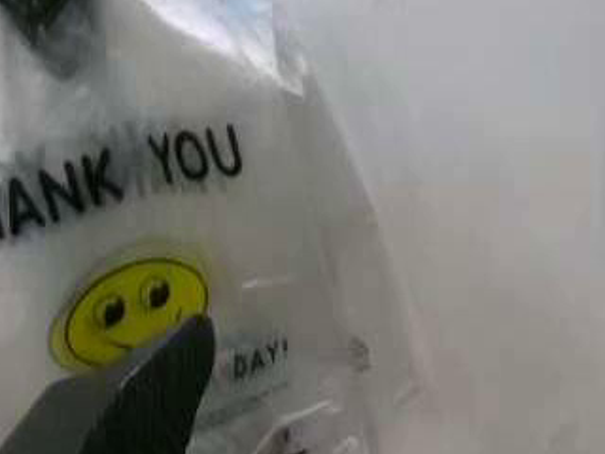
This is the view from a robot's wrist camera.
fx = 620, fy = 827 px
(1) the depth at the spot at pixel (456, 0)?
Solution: About 47 centimetres.
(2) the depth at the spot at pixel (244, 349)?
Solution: About 51 centimetres.
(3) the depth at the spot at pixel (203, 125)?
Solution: About 47 centimetres.
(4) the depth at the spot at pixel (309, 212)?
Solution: About 48 centimetres.
